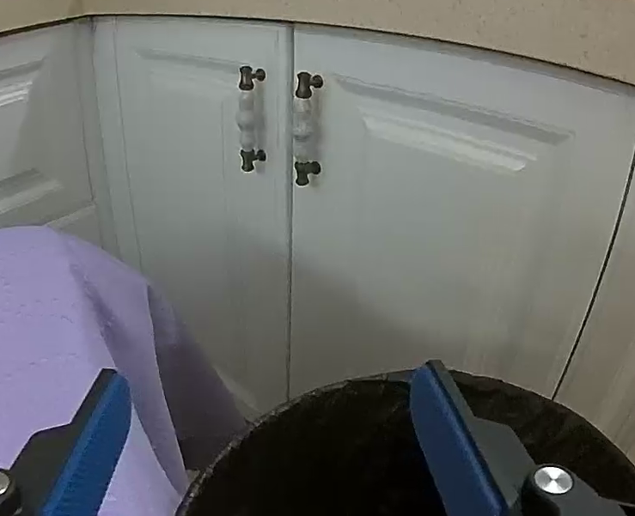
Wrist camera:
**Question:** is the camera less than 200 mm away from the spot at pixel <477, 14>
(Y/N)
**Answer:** N

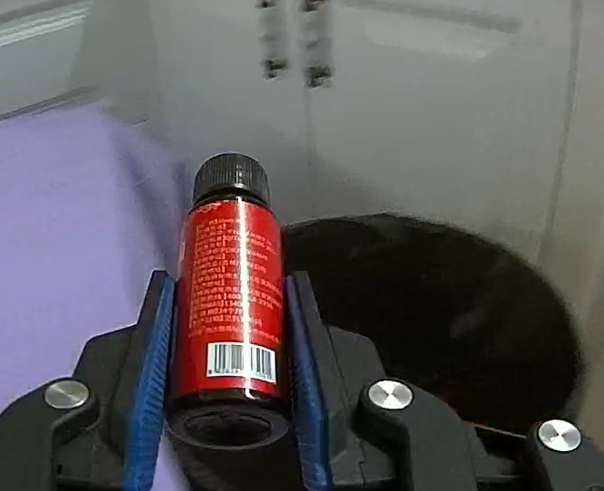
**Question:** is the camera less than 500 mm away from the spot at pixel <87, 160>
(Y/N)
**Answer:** Y

